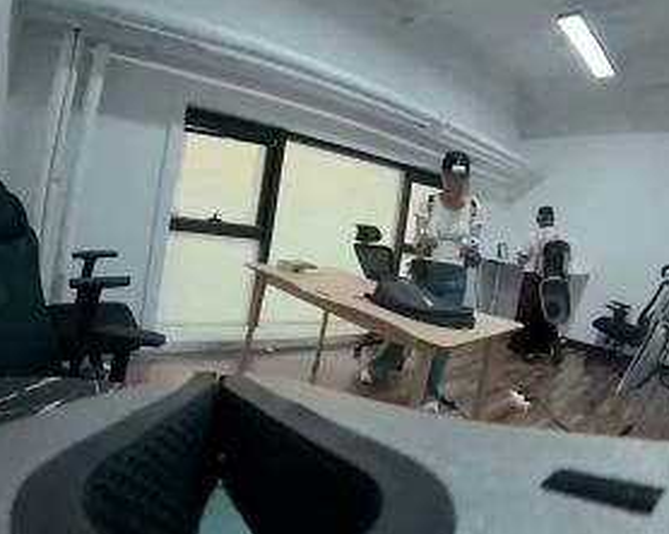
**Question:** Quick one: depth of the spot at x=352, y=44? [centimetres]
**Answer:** 283.0 cm

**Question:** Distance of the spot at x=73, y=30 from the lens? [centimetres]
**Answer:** 136.4 cm

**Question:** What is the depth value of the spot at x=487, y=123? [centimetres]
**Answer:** 442.2 cm

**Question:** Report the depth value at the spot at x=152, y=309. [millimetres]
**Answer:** 2359 mm

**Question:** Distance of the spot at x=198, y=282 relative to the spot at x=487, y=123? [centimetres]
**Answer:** 394.7 cm

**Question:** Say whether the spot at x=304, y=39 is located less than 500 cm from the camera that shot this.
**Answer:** yes

